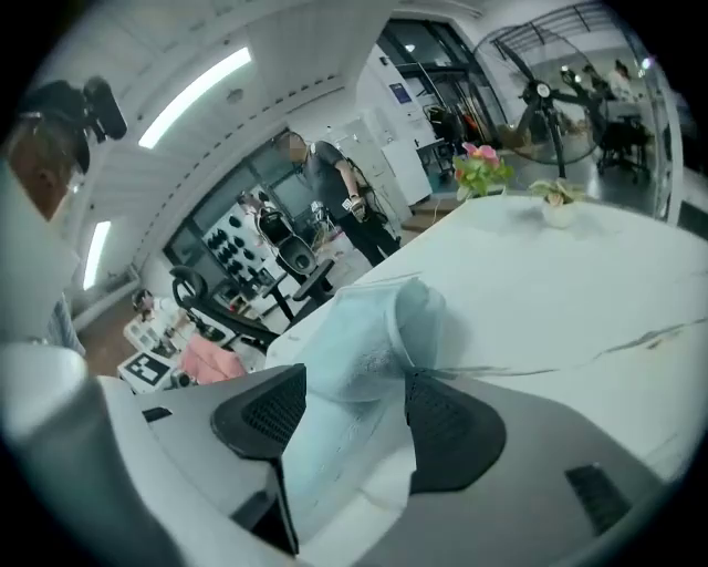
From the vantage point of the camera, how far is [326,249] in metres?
2.677

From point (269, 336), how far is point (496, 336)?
2.315 ft

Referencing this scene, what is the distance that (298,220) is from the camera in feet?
9.567

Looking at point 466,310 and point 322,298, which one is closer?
point 466,310

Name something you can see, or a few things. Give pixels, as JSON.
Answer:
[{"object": "towel", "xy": [364, 343]}]

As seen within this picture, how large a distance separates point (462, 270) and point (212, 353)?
1664 mm

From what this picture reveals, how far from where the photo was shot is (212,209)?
244.6cm

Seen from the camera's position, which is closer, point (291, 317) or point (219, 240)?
point (291, 317)

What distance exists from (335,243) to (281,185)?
1.515 m

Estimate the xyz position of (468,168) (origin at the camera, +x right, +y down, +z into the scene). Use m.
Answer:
(0.197, -0.205, 0.223)

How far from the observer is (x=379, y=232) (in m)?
1.438

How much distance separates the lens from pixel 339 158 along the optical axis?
1016 millimetres

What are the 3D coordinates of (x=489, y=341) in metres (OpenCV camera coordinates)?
(0.136, 0.056, 0.139)

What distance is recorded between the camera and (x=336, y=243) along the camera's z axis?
2660 millimetres

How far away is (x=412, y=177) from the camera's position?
231.2 centimetres

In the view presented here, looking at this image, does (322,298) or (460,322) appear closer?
(460,322)

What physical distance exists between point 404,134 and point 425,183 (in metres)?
1.045

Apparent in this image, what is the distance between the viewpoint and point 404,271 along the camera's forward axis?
315 mm
